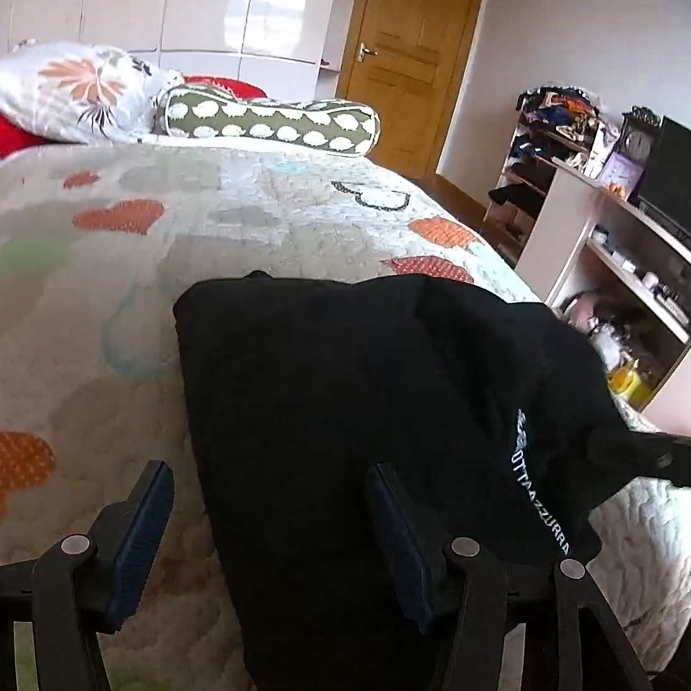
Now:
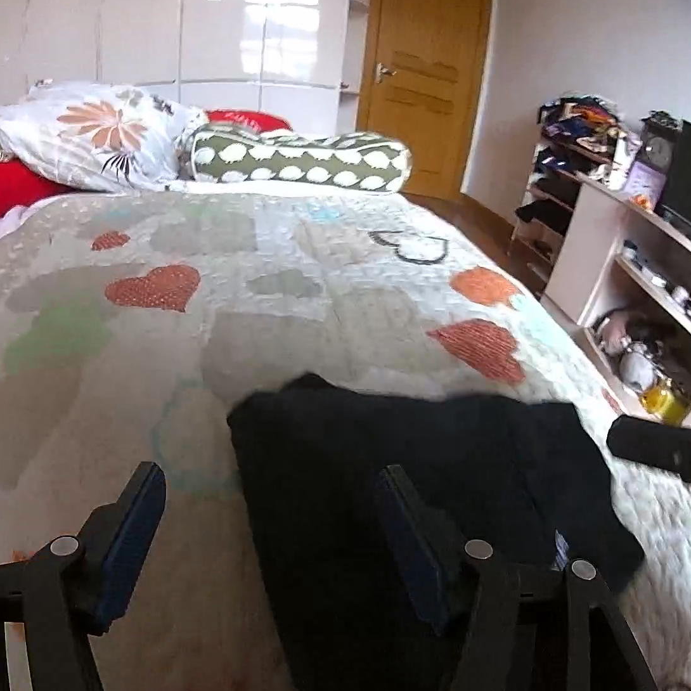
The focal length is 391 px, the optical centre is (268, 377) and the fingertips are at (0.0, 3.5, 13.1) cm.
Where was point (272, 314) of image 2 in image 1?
[230, 238]
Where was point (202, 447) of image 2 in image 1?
[150, 339]
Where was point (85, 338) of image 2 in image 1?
[49, 257]
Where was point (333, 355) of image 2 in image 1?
[286, 270]
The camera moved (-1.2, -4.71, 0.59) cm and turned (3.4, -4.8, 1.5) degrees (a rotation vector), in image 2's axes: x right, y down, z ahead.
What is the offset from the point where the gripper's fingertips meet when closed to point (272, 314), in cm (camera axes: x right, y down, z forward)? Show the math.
In image 1: (230, 238)
Lens distortion: too large to triangulate
Estimated depth ~ 32.3 cm
Right of the camera = (x - centre x) * depth / focal length = (272 - 268) * 32.3 / 391 = 0.3 cm
Down from the camera = (y - centre y) * depth / focal length = (314 - 377) * 32.3 / 391 = -5.2 cm
Offset = (right, down, depth) - fingertips = (0.3, -5.2, 32.3) - (0.0, 3.5, 13.1) = (0.3, -8.7, 19.2) cm
Between the fingers? no
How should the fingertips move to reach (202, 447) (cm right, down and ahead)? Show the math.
In image 1: (150, 339)
Lens distortion: small
Corrected for the turn = (150, 339) rotated by (-3.4, 4.8, -1.5) degrees = (185, 365)
Parallax in y = 365 - 447 = -82 px
Pixels from centre = 365 - 377 = -12 px
Depth = (focal length * move down - pixels from centre * move ahead) / parallax = (391 * (-4.71) - (-12) * 0.59) / (-82) = (-1841.61 - (-7.08)) / (-82) = -1834.53 / (-82) = 22.4 cm
Right of the camera = (x - centre x) * depth / focal length = (202 - 268) * 22.4 / 391 = -3.8 cm
Down from the camera = (y - centre y) * depth / focal length = (447 - 377) * 22.4 / 391 = 4.0 cm
Offset = (right, down, depth) - fingertips = (-3.8, 4.0, 22.4) - (0.0, 3.5, 13.1) = (-3.8, 0.5, 9.3) cm
Between the fingers? no
